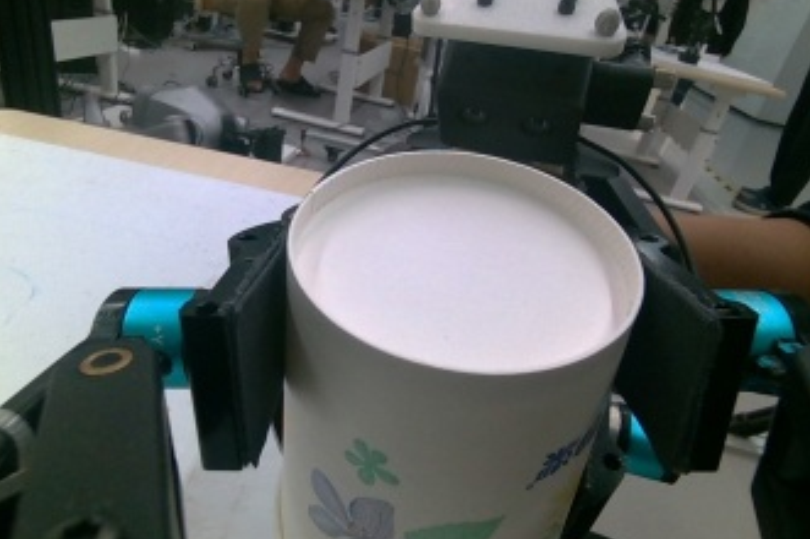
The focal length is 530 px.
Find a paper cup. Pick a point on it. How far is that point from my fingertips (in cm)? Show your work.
Where the fingertips would meet: at (442, 284), depth: about 11.2 cm
Paper cup: at (468, 273), depth: about 8.4 cm
Forward = object depth - fingertip depth = 8.4 - 11.2 = -2.8 cm
Right of the fingertips: about 0.1 cm
Down from the fingertips: about -0.3 cm
Distance = sqrt(forward^2 + right^2 + down^2) = sqrt((-2.8)^2 + 0.1^2 + (-0.3)^2) = 2.8 cm
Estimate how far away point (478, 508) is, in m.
0.077
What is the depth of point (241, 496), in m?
0.226
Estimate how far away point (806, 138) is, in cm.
243.0
